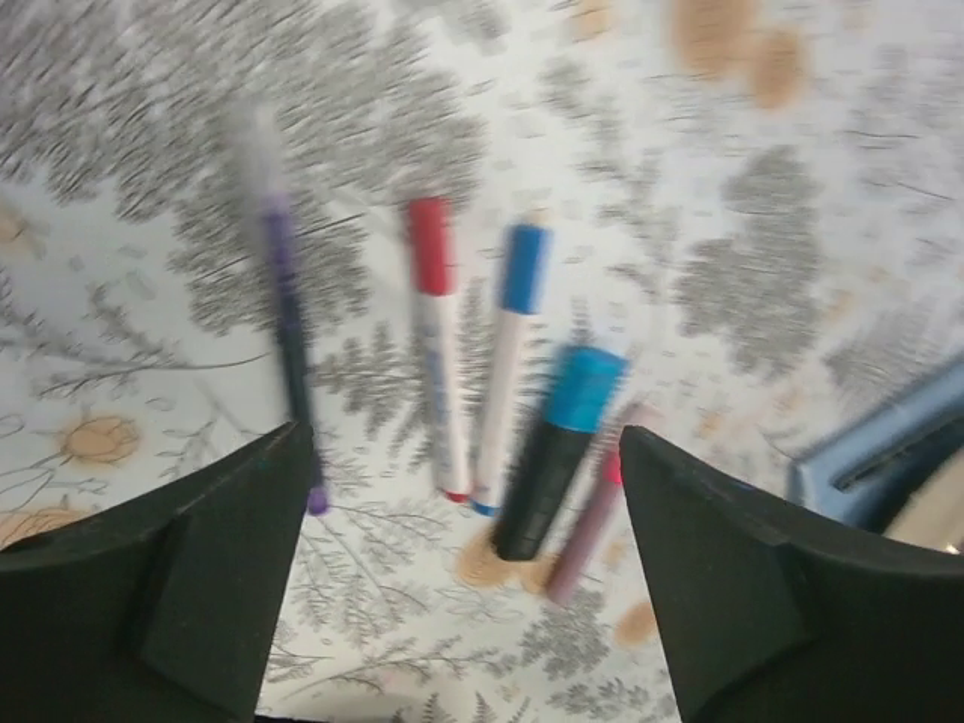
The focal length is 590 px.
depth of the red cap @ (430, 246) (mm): 193
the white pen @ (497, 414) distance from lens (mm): 234
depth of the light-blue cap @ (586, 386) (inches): 9.4
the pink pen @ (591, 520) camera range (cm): 29.5
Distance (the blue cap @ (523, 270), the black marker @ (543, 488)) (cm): 9.9
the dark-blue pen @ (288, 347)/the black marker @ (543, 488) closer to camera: dark-blue pen
